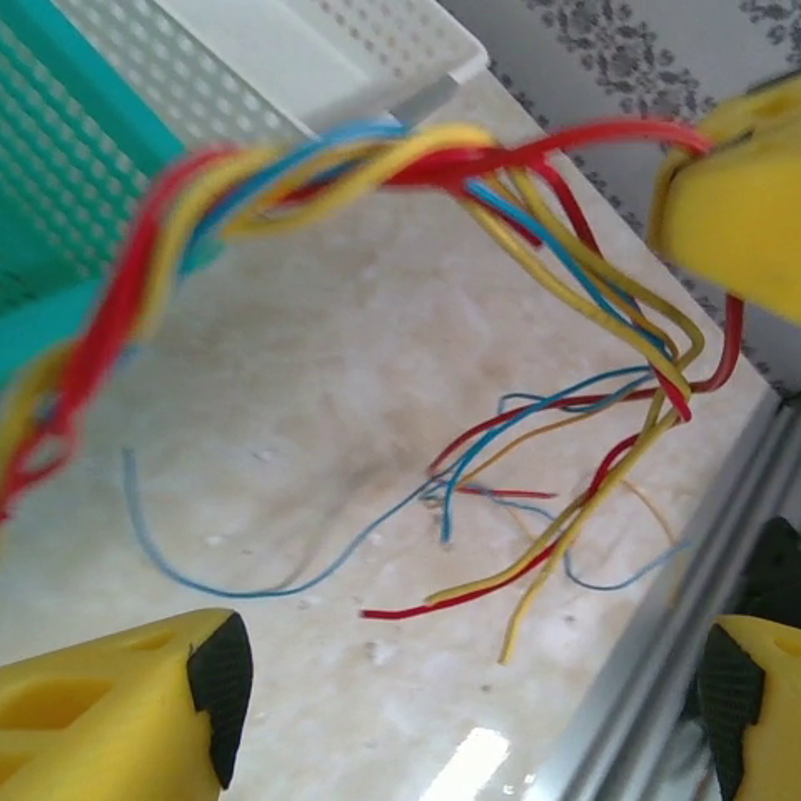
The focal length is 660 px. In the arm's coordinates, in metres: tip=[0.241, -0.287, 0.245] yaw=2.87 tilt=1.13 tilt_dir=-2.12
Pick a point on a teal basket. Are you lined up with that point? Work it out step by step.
Teal basket: pixel (55, 149)
Going straight down, the gripper lands at: (174, 773)
Error right in the image ≈ -0.122 m
Error up in the image ≈ 0.231 m
Image right, in the arm's axes = (cos(yaw), sin(yaw)) = (cos(2.87), sin(2.87)) = (-0.963, 0.268)
Image up, in the arm's axes = (-sin(yaw), cos(yaw)) = (-0.268, -0.963)
Move = error right × image right + error up × image up = -0.122 × (-0.963, 0.268) + 0.231 × (-0.268, -0.963) = (0.056, -0.255) m
New position = tip + move = (0.241, -0.287) + (0.056, -0.255) = (0.297, -0.542) m
Distance to move = √(0.056² + (-0.255)²) = 0.261 m
Lined up (within 0.02 m)? 0.261 ≥ 0.02, so no
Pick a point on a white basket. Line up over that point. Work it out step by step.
White basket: pixel (234, 70)
Going straight down, the gripper lands at: (174, 773)
Error right in the image ≈ -0.067 m, ignoring height (the point only appears right of the landing spot because of the viewpoint)
Error up in the image ≈ 0.310 m
Image right, in the arm's axes = (cos(yaw), sin(yaw)) = (cos(2.87), sin(2.87)) = (-0.963, 0.268)
Image up, in the arm's axes = (-sin(yaw), cos(yaw)) = (-0.268, -0.963)
Move = error right × image right + error up × image up = -0.067 × (-0.963, 0.268) + 0.310 × (-0.268, -0.963) = (-0.019, -0.316) m
New position = tip + move = (0.241, -0.287) + (-0.019, -0.316) = (0.222, -0.603) m
Distance to move = √((-0.019)² + (-0.316)²) = 0.317 m
Already lined up (within 0.02 m)? 0.317 ≥ 0.02, so no
